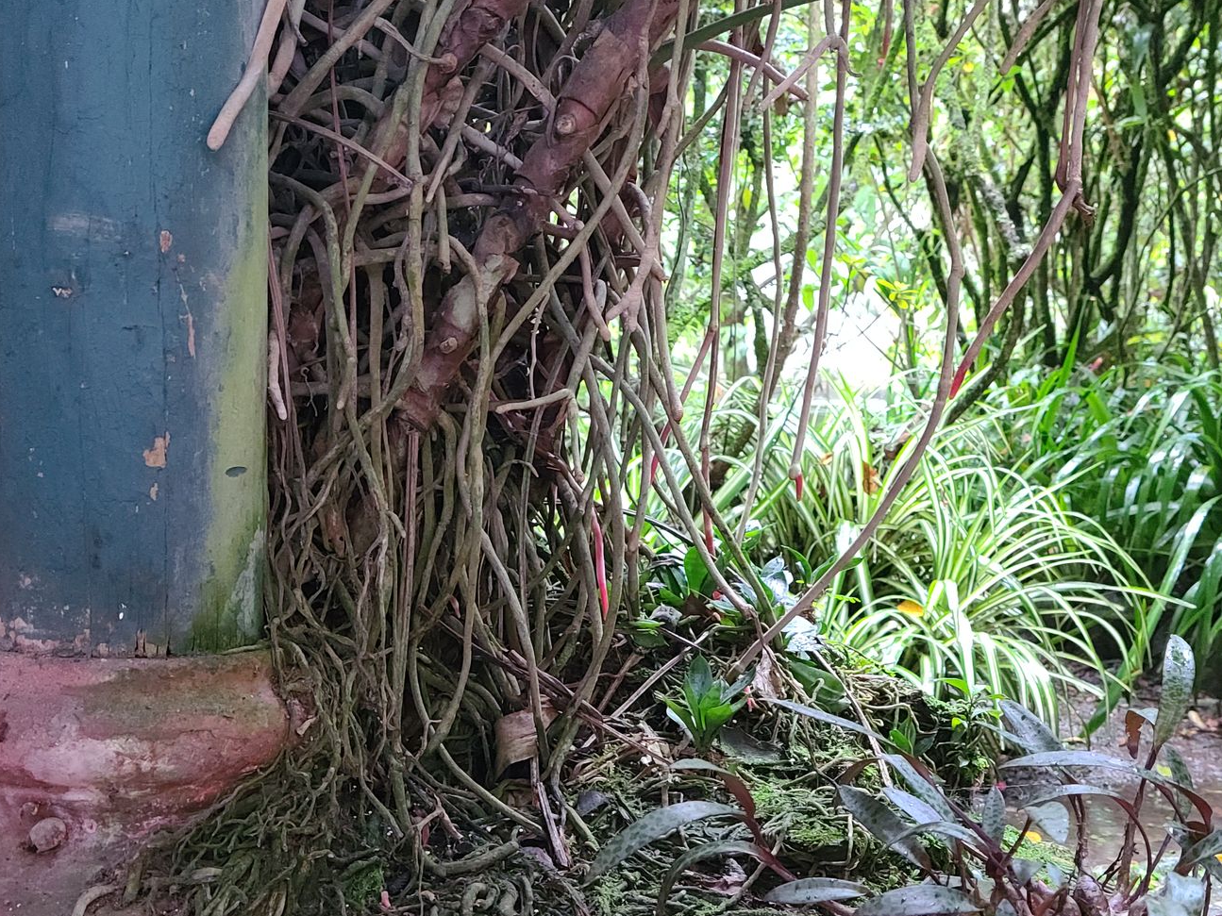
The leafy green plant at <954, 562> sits 233 centimeters from the camera.
